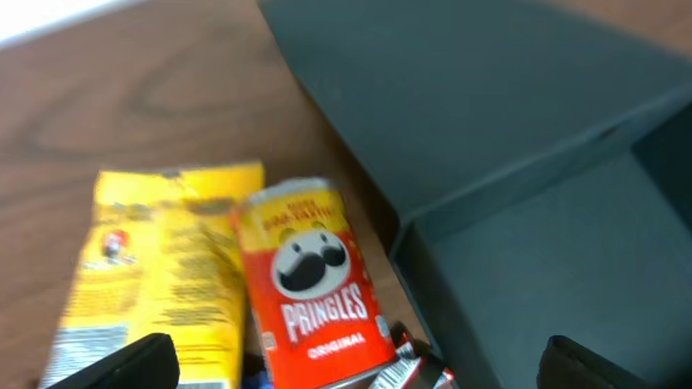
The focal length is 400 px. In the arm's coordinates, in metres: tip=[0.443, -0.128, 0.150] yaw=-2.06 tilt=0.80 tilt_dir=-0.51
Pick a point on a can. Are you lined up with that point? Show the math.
Can: at (325, 343)
Where the gripper would land, going straight down: (347, 356)
Gap right in the image ≈ -0.010 m
Gap up in the image ≈ 0.006 m
Image right, in the arm's axes = (cos(yaw), sin(yaw)) = (cos(-2.06), sin(-2.06)) = (-0.470, -0.883)
Image up, in the arm's axes = (-sin(yaw), cos(yaw)) = (0.883, -0.470)
Move = gap right × image right + gap up × image up = -0.010 × (-0.470, -0.883) + 0.006 × (0.883, -0.470) = (0.010, 0.006) m
Goal = tip + move = (0.443, -0.128) + (0.010, 0.006) = (0.453, -0.122) m
Distance to move = √(0.010² + 0.006²) = 0.012 m
Lined up (within 0.02 m)? 0.012 < 0.02, so yes
